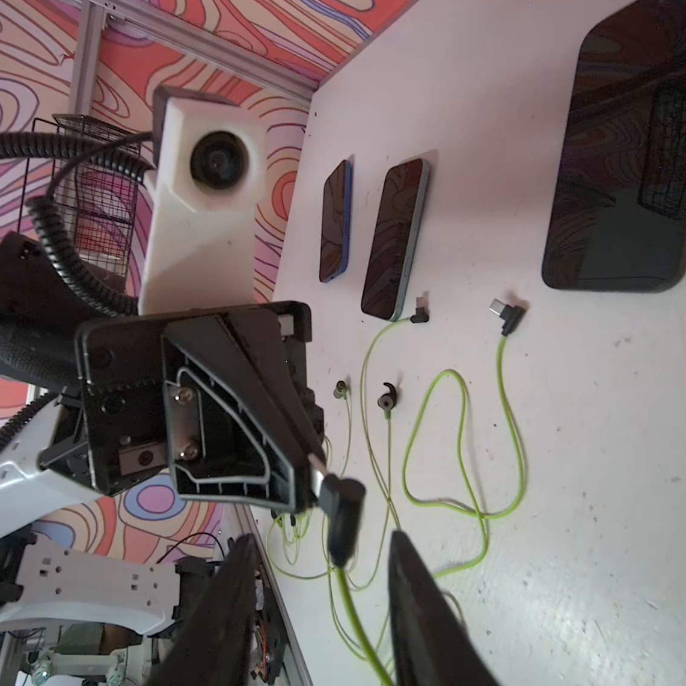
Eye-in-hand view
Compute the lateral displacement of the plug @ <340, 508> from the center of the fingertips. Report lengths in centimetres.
0.4 cm to the right
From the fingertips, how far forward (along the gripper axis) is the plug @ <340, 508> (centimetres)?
1.1 cm
